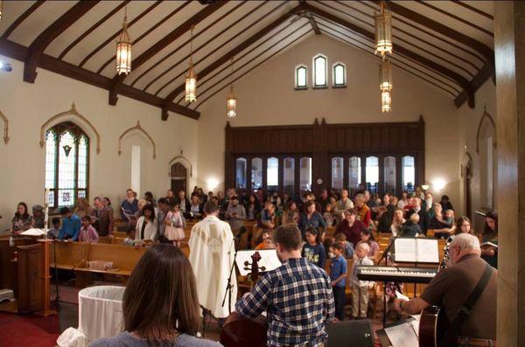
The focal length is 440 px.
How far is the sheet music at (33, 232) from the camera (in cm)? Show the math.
Opposite edges: (20, 233), (44, 233)
Physical size ≈ 38.7 cm
Apparent size = 44 − 20 = 24 px
Depth = focal length × physical size ÷ apparent size = 440 × 38.7 ÷ 24 = 709.5 cm
